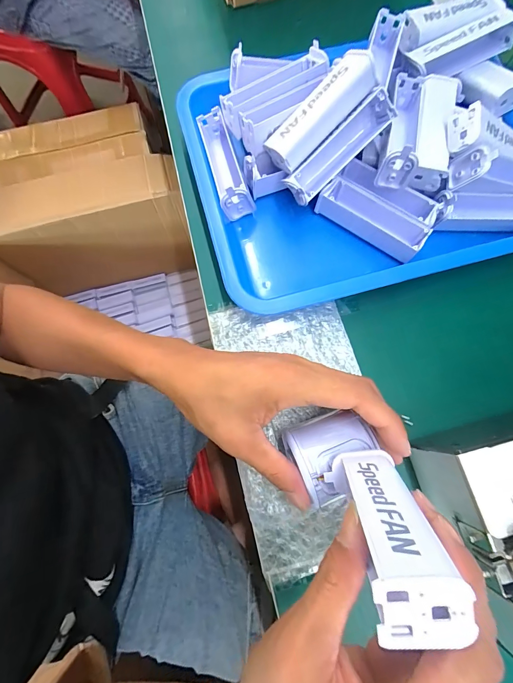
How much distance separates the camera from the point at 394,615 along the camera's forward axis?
114 mm

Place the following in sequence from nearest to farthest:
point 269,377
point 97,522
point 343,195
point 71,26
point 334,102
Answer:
point 269,377, point 334,102, point 343,195, point 97,522, point 71,26

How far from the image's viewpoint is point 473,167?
279mm

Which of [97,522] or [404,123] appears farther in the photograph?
[97,522]

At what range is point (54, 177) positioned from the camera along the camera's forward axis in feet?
2.591

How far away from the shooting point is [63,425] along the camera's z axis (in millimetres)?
367

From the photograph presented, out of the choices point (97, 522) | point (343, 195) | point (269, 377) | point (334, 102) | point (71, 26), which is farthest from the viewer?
point (71, 26)

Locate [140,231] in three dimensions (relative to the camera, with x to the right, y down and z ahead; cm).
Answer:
(-27.8, -26.2, 78.5)

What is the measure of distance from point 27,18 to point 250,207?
3.042ft

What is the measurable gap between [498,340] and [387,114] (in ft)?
0.745

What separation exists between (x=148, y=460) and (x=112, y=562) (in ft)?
0.379

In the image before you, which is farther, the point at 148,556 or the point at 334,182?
the point at 148,556

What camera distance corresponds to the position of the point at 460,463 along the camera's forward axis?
22.2cm

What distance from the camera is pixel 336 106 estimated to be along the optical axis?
0.884 feet

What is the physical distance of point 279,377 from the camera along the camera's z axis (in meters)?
0.205

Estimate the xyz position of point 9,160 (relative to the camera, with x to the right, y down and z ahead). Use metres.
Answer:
(-0.608, -0.447, 0.811)

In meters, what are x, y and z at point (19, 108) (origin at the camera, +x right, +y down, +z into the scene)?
(-0.822, -0.811, 1.143)

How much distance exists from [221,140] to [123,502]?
43.7 cm

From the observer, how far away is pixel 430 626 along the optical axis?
0.113 metres

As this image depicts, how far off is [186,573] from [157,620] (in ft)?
0.180

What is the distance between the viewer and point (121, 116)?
0.852 metres

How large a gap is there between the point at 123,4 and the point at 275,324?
91.6 cm

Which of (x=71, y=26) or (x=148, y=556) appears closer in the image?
(x=148, y=556)
